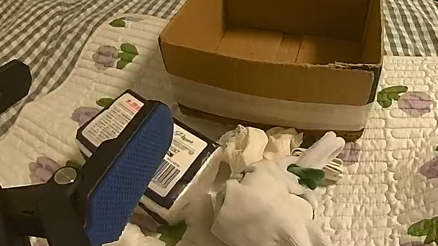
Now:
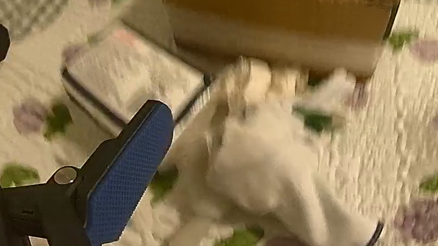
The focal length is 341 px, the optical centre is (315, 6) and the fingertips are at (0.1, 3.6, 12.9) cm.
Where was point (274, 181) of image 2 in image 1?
[271, 232]
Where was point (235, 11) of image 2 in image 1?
[232, 80]
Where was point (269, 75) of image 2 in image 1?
[265, 138]
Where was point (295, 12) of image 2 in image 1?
[288, 79]
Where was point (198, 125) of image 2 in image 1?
[203, 185]
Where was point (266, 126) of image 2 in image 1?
[263, 184]
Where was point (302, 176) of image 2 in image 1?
[297, 226]
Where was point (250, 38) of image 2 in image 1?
[248, 103]
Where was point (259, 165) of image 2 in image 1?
[258, 219]
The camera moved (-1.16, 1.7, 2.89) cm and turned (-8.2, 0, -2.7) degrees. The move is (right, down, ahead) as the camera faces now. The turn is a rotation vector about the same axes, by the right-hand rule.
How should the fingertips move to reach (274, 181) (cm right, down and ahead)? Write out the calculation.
Match in image 1: (271, 232)
Lens distortion: too large to triangulate
Depth ~ 18.5 cm
Right of the camera ~ -2.5 cm
Down from the camera ~ 10.5 cm
From the fingertips = (right, down, depth) - fingertips = (-2.5, 10.5, 18.5) - (0.1, 3.6, 12.9) = (-2.6, 6.9, 5.6) cm
Between the fingers? no
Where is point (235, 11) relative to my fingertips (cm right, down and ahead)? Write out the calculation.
Match in image 1: (232, 80)
Lens distortion: too large to triangulate
Depth ~ 28.7 cm
Right of the camera ~ -6.9 cm
Down from the camera ~ 0.4 cm
From the fingertips = (right, down, depth) - fingertips = (-6.9, 0.4, 28.7) - (0.1, 3.6, 12.9) = (-7.0, -3.2, 15.8) cm
Between the fingers? no
